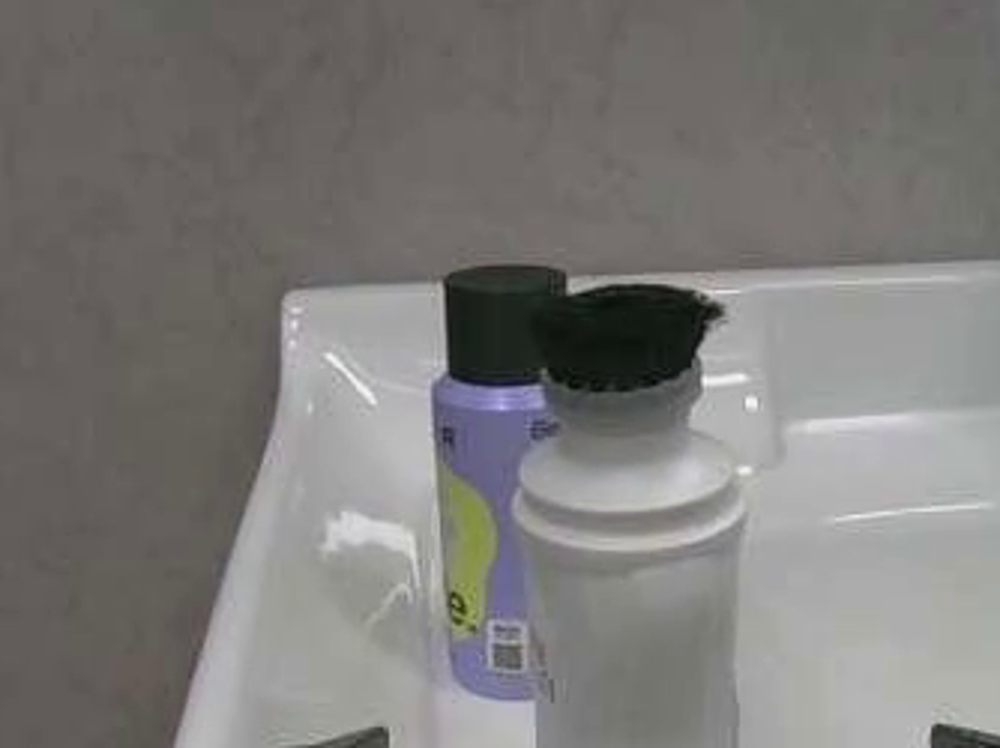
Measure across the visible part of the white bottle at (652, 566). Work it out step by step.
Physical size ≈ 3.5 cm
Opposite edges: (531, 566), (738, 566)
Size in the image = 738 − 531 = 207 px
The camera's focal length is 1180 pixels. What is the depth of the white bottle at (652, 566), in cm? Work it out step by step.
Distance = focal length × physical size ÷ size in the image = 1180 × 3.5 ÷ 207 = 20.0 cm
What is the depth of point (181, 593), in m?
0.573
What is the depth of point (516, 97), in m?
0.507
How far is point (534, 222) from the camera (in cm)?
52.9
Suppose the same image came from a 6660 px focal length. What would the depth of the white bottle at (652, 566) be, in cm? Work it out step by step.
Distance = focal length × physical size ÷ size in the image = 6660 × 3.5 ÷ 207 = 112.6 cm
